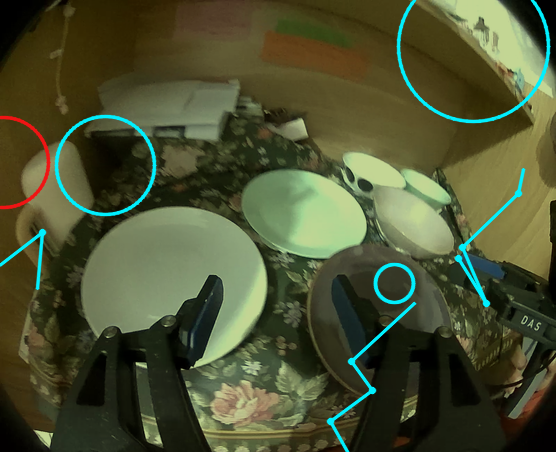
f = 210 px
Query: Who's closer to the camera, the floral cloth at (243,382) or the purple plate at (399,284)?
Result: floral cloth
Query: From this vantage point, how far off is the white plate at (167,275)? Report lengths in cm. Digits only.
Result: 20.3
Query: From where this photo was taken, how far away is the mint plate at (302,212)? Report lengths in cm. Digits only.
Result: 31.9
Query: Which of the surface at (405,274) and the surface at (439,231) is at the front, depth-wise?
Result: surface at (405,274)
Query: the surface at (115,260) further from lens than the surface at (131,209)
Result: no
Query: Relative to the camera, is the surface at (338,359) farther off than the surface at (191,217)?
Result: no
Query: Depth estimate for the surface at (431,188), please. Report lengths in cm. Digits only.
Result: 44.3
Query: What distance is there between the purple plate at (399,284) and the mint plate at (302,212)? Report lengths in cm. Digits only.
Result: 17.4
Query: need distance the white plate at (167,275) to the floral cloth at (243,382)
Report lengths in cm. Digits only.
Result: 13.4
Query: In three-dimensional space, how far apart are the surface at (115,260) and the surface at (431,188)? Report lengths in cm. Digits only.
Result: 64.7
